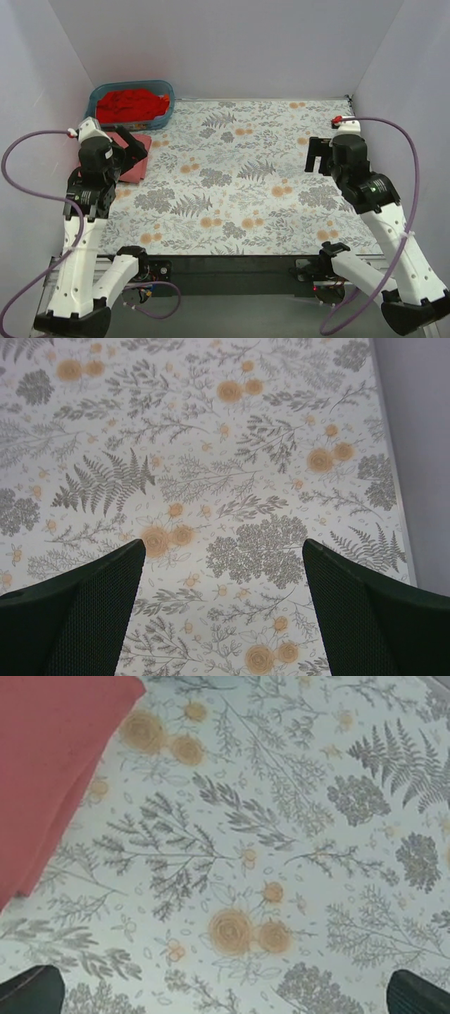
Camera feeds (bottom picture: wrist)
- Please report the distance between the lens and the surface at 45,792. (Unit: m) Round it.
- 0.41 m
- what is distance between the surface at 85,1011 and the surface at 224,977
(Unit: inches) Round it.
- 5 in
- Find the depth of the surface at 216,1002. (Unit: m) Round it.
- 0.45 m
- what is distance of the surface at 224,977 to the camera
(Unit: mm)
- 463 mm
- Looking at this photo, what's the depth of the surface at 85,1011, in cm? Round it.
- 41 cm
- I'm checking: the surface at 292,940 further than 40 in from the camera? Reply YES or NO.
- NO
